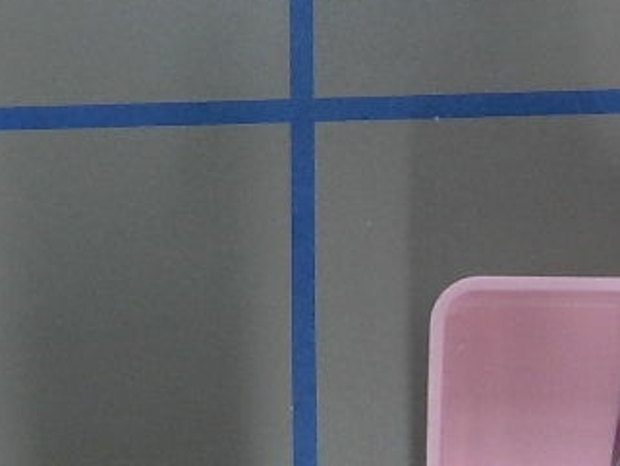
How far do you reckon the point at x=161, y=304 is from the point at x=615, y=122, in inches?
8.0in
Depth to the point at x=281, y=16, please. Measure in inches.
14.8in
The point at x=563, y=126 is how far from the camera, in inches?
14.5in
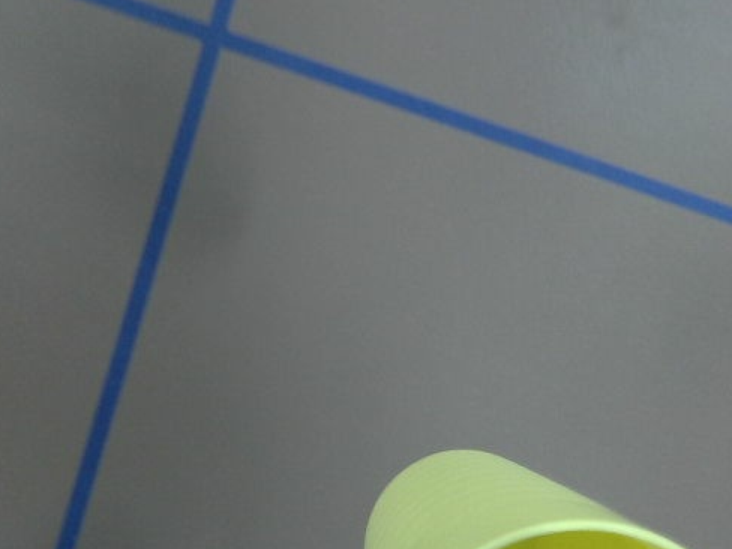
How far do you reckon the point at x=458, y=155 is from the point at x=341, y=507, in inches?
8.1in
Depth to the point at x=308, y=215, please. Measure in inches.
14.9in
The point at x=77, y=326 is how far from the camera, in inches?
14.0in
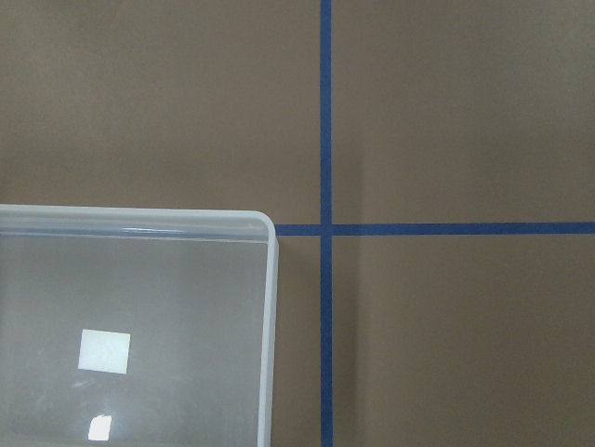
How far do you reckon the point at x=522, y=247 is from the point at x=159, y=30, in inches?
15.1in
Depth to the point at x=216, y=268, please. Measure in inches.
15.2in
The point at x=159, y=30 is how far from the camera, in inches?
16.1in
